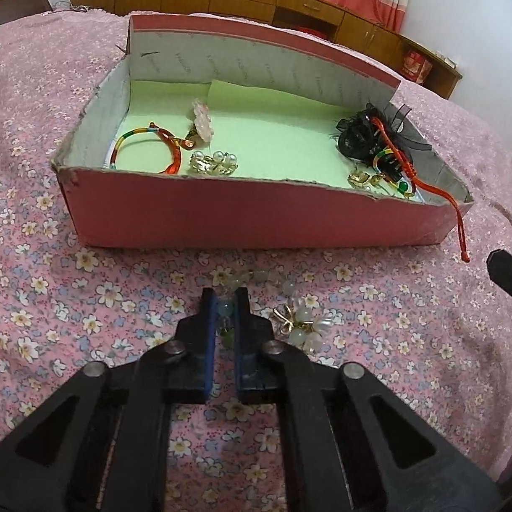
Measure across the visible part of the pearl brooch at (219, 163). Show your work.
Actual size ~ 3.1 cm
Edge pixels: (189, 163), (237, 163)
Size in pixels = 237 - 189 = 48 px
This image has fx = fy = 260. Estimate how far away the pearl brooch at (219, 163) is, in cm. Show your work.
Distance from the camera = focal length * actual size / size in pixels = 260 * 3.1 / 48 = 16.8 cm
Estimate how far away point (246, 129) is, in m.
0.196
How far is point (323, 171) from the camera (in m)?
0.182
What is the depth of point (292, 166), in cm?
17.8
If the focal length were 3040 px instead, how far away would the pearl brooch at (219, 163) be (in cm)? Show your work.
Distance from the camera = focal length * actual size / size in pixels = 3040 * 3.1 / 48 = 196.3 cm
